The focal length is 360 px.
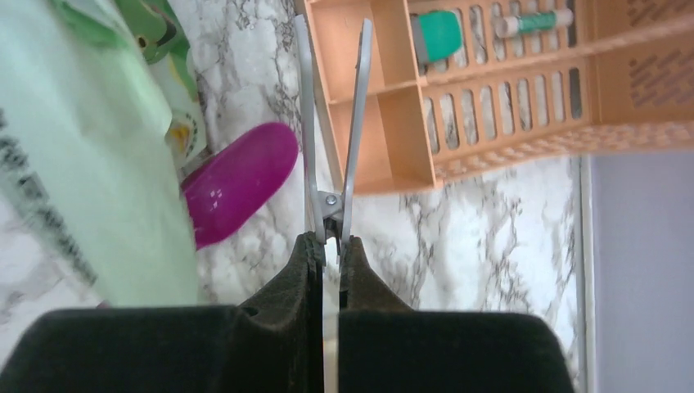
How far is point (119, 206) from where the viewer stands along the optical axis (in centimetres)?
19.2

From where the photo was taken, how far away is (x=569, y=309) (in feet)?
1.516

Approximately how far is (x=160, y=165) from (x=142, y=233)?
1.62 inches

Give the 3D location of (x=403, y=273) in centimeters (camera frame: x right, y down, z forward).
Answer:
(6.0, 8.1, 38.7)

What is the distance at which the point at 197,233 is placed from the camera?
28.8 cm

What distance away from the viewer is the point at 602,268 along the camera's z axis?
1.513ft

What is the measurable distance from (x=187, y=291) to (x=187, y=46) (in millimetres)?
186

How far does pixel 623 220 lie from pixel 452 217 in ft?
0.713

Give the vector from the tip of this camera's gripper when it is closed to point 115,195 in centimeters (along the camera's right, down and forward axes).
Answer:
(-12.1, -2.1, 4.1)

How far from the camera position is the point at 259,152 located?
0.279m

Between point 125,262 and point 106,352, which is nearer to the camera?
point 106,352

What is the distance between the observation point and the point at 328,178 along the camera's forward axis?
1.144ft

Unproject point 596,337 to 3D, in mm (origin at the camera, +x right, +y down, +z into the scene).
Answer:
(341, 192, 484)

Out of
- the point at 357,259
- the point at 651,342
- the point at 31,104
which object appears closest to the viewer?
the point at 357,259

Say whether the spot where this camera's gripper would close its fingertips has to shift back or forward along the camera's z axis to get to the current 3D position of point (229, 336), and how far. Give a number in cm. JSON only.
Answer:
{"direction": "back", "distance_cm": 11.5}

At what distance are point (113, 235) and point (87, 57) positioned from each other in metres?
0.095

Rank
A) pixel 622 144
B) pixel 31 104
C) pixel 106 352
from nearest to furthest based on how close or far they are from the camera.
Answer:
pixel 106 352
pixel 31 104
pixel 622 144

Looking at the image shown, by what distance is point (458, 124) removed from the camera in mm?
373

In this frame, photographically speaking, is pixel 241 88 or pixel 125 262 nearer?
pixel 125 262

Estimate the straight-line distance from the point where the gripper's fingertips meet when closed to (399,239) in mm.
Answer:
240

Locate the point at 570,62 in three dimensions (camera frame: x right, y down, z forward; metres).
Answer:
(0.250, -0.154, 0.397)

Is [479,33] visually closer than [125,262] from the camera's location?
No

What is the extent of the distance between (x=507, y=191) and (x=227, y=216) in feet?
1.003

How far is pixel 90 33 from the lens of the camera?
0.609ft

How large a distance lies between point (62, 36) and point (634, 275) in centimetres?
57.2

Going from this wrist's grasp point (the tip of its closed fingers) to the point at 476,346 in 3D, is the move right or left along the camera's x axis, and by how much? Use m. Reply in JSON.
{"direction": "right", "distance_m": 0.017}

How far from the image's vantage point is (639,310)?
1.395ft
